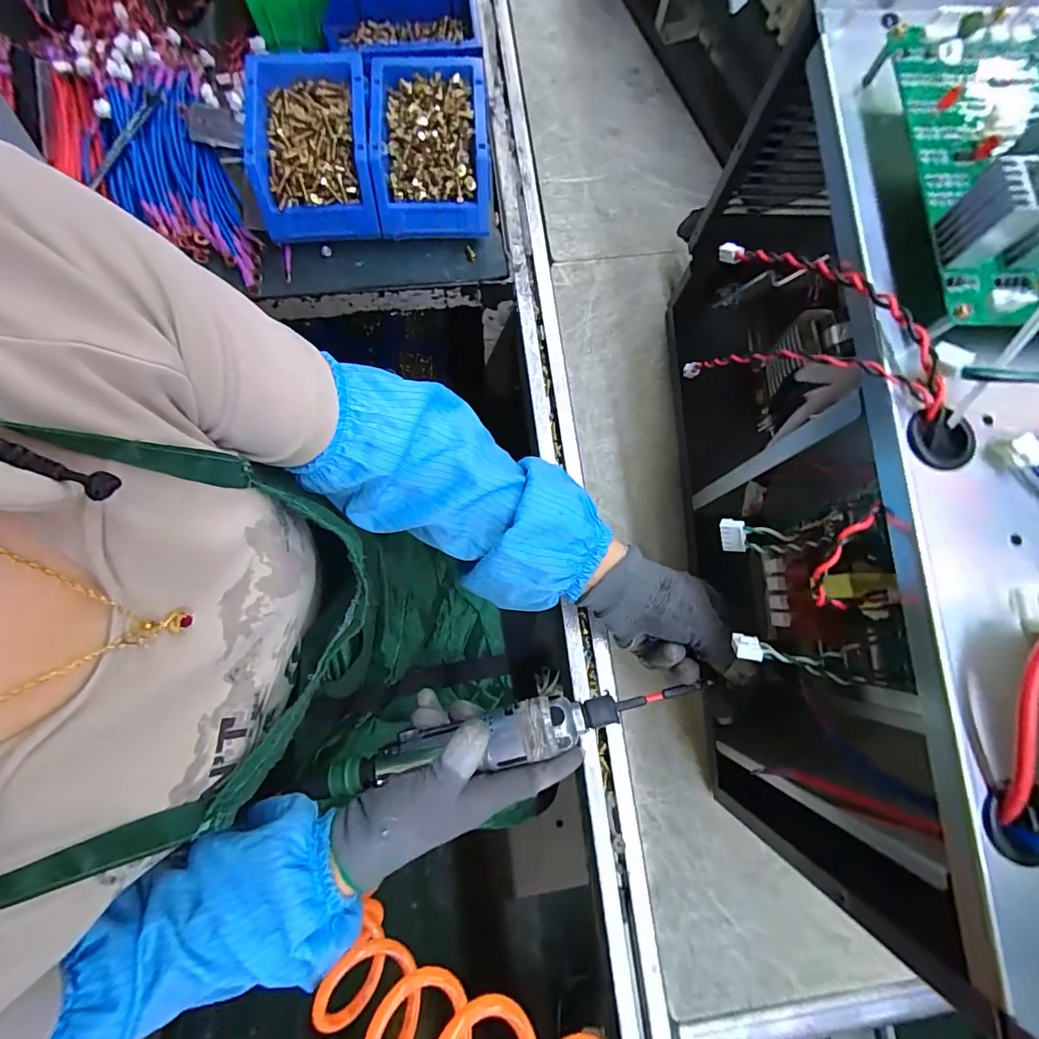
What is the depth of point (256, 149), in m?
0.42
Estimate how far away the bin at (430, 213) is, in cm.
45.5
